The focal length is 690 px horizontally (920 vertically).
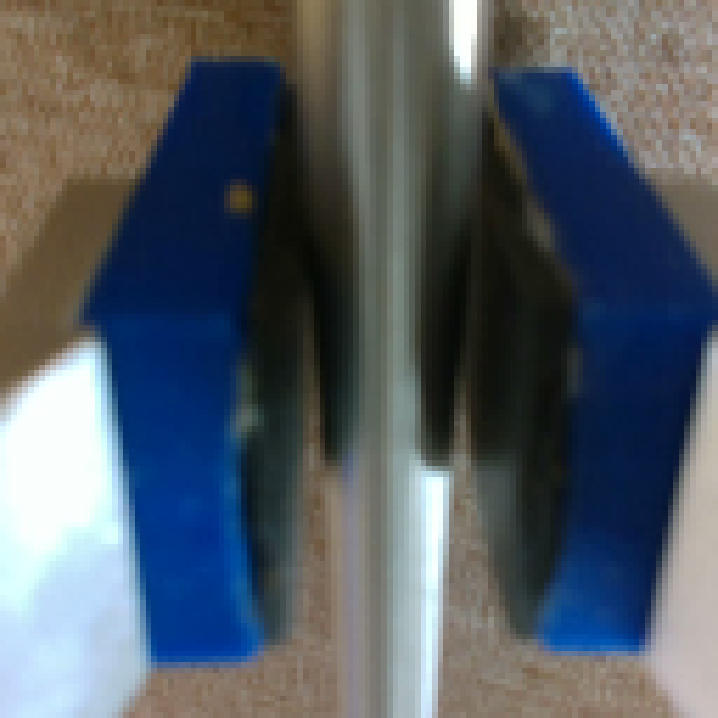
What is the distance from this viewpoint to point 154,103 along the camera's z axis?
0.267m

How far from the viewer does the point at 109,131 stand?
0.896 feet

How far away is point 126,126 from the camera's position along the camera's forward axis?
271 millimetres

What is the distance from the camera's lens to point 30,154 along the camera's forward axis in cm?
28.4

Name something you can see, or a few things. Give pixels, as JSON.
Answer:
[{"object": "slim silver bar handle", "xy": [384, 143]}]

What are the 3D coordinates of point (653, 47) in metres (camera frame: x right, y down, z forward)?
(0.095, -0.075, 0.226)

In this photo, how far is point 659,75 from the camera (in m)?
0.229

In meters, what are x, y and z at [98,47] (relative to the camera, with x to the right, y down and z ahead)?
(-0.097, -0.086, 0.260)

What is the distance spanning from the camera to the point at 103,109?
269 mm

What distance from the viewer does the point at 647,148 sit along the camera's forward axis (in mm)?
242

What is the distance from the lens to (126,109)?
0.268 m
